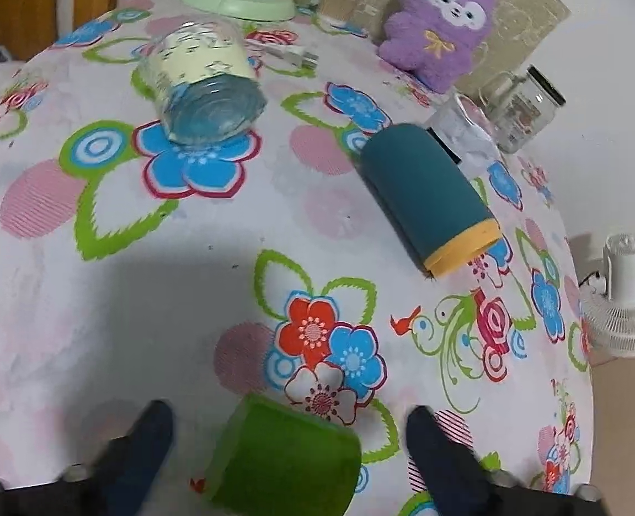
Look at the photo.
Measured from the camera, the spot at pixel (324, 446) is 10.5 cm away.
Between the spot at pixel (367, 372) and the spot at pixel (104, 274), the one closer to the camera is the spot at pixel (104, 274).
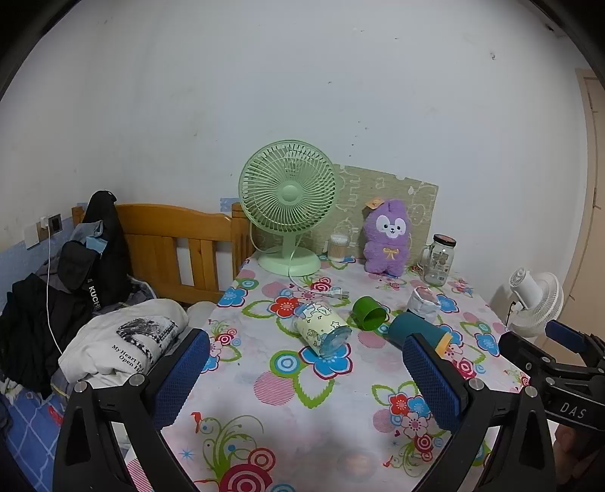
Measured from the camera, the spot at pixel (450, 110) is 52.4 cm away.
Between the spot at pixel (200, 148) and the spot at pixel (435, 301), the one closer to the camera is the spot at pixel (435, 301).
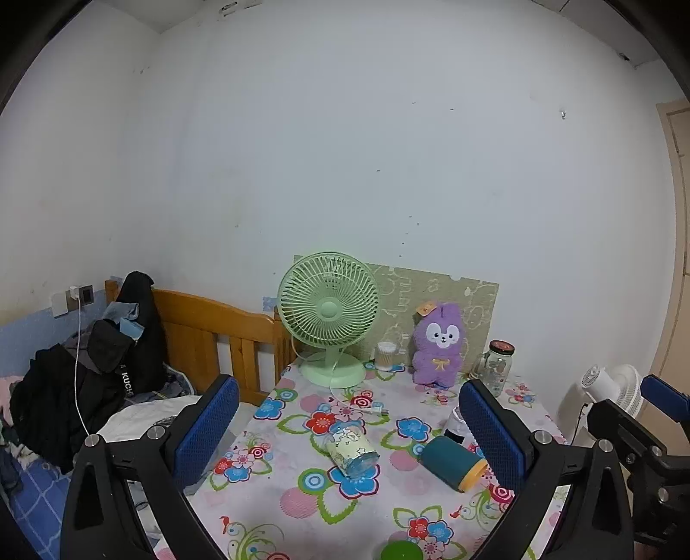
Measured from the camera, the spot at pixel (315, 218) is 71.1 cm away.
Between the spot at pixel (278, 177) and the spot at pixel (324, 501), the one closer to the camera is the spot at pixel (324, 501).
